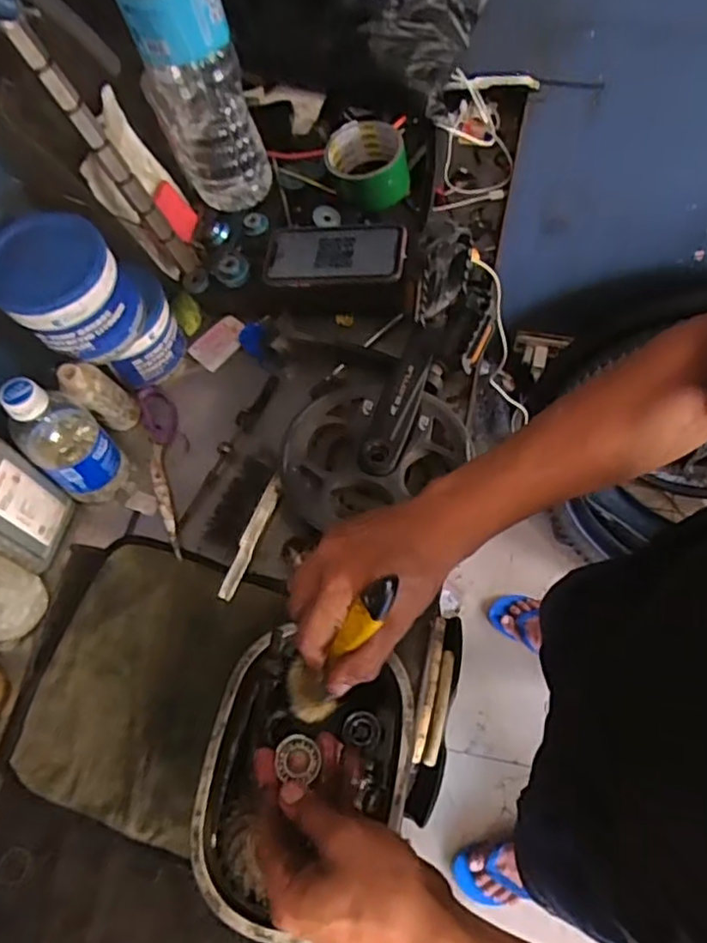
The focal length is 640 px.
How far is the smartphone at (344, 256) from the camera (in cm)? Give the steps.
Opposite edges: (267, 259), (406, 254)
True span across the view ≈ 15.0 cm
Span in pixels = √((406 − 267)² + (259 − 254)²) = 139 px
Distance from the camera = focal length × true span ÷ span in pixels = 640 × 15.0 ÷ 139 = 69.1 cm
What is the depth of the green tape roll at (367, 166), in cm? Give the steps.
Opposite edges: (368, 119), (368, 212)
True span across the view ≈ 10.3 cm
Span in pixels = 212 − 119 = 93 px
Distance from the camera = focal length × true span ÷ span in pixels = 640 × 10.3 ÷ 93 = 70.9 cm
